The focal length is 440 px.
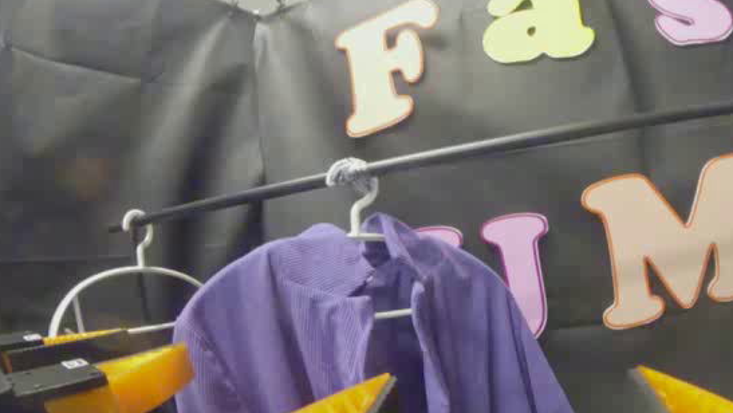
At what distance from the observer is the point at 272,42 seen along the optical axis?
1109 mm

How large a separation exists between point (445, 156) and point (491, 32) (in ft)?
1.813

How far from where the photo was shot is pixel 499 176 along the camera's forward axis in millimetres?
776

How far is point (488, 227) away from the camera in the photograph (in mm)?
769

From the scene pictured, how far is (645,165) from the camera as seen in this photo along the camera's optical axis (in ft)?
2.121

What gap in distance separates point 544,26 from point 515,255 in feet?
1.815

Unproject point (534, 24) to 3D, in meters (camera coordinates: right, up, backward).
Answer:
(0.332, 0.448, -0.796)

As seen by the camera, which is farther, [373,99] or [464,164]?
[373,99]

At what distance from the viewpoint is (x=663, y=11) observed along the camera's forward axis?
67.3cm

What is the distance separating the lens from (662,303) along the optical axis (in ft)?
1.962

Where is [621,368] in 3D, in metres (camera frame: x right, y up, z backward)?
(0.431, -0.340, -0.620)

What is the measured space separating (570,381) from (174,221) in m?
0.831

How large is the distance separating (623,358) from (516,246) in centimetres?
31.3

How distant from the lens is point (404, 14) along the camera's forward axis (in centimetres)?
93.6

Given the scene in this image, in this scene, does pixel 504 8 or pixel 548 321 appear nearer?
pixel 548 321

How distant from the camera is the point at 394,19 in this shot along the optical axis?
945mm

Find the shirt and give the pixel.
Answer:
(425,378)

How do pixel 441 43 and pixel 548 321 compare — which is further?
pixel 441 43
